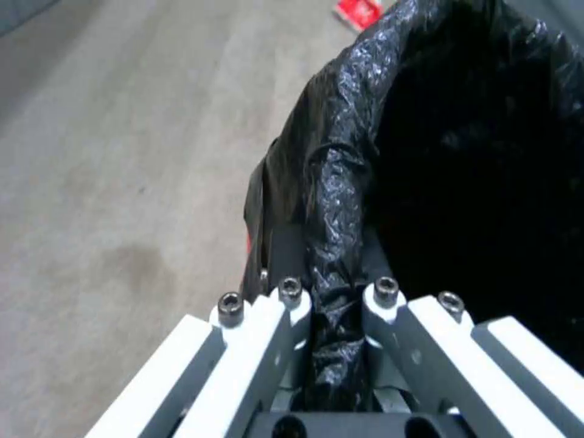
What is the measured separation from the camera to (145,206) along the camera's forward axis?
1.567ft

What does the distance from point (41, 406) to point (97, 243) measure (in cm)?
16.7

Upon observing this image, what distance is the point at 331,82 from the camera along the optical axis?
4.56 inches

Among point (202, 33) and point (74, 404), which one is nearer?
point (74, 404)

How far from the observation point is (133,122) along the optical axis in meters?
0.56

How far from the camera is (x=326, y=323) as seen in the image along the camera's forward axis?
0.298 feet

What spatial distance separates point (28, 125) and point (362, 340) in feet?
2.12

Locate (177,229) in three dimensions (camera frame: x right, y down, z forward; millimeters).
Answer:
(-183, 12, 470)

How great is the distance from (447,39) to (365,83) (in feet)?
0.20

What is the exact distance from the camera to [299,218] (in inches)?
4.62

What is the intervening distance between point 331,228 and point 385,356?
3.3 cm

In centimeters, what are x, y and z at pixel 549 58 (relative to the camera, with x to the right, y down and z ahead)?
(12.5, -5.9, 14.5)

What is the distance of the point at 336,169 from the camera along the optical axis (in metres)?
0.10

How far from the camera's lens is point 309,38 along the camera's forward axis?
840mm

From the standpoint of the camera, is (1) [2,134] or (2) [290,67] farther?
(2) [290,67]

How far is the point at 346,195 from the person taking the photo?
103 millimetres

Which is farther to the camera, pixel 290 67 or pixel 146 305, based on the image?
pixel 290 67
